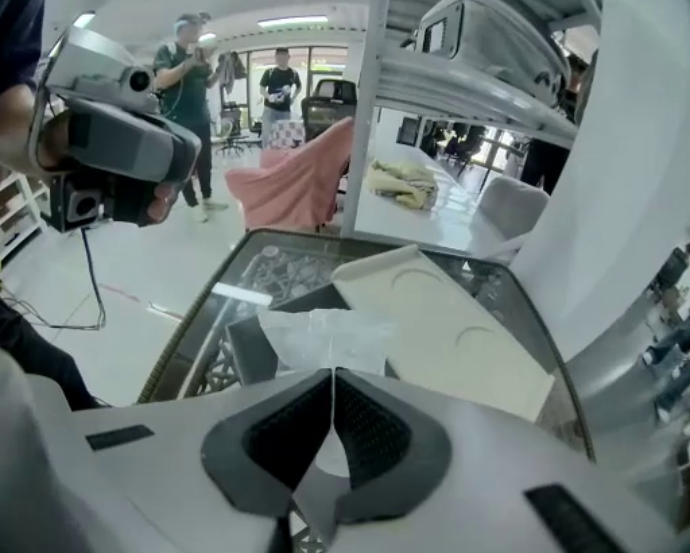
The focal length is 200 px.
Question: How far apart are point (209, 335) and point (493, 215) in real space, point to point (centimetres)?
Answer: Around 97.8 cm.

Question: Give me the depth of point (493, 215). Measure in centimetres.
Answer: Around 71.2 cm.

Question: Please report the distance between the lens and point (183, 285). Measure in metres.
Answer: Around 1.097 m.

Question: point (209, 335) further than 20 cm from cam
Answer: Yep.

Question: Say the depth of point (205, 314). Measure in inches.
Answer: Around 10.0 in.

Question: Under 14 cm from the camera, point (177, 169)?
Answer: Yep.

